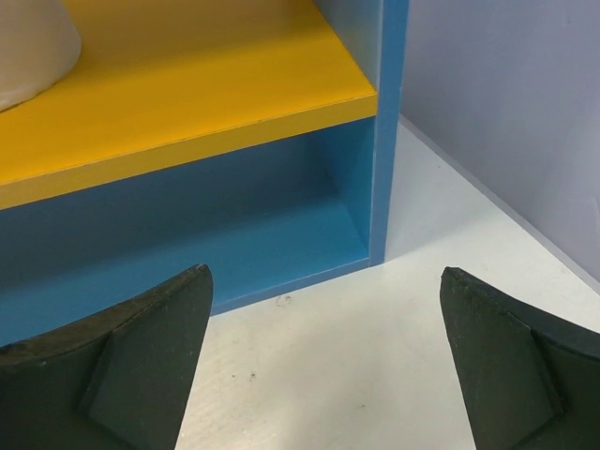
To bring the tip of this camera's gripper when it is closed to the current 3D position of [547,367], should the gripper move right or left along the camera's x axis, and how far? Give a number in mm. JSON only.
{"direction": "right", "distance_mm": 37}

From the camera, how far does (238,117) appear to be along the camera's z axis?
17.5 centimetres

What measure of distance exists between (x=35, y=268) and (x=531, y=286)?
13.80 inches

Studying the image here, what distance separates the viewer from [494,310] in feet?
0.319

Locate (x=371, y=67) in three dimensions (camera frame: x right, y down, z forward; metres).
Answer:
(0.032, -0.070, 0.177)

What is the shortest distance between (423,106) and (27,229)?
15.06 inches

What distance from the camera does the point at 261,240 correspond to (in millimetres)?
300

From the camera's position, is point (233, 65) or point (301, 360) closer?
point (233, 65)

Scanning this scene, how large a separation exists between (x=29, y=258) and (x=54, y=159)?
18.4cm

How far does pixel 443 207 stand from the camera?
314mm

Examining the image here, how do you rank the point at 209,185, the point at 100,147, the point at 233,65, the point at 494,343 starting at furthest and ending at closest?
1. the point at 209,185
2. the point at 233,65
3. the point at 100,147
4. the point at 494,343

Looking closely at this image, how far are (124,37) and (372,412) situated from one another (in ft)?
0.824

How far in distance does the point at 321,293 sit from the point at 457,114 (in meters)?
0.237

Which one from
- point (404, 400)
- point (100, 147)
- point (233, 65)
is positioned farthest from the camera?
point (404, 400)

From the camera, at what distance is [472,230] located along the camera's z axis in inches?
11.73

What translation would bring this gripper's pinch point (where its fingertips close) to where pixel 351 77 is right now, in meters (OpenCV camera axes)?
(0.014, -0.086, 0.037)

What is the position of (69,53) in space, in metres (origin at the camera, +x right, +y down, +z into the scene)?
(-0.113, -0.085, 0.209)

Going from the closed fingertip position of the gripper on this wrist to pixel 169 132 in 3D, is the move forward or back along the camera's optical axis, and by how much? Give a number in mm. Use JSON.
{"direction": "forward", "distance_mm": 24}

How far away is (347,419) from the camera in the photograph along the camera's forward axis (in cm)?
22.7

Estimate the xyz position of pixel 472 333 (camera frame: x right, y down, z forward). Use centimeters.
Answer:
(4.9, 3.1, 11.2)

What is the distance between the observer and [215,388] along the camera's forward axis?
0.811 ft

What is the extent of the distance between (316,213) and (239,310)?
91 mm

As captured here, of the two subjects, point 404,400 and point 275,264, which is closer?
point 404,400

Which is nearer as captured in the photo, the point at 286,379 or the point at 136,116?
the point at 136,116

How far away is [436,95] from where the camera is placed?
406mm

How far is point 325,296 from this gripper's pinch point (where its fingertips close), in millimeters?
132

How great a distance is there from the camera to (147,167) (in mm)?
174
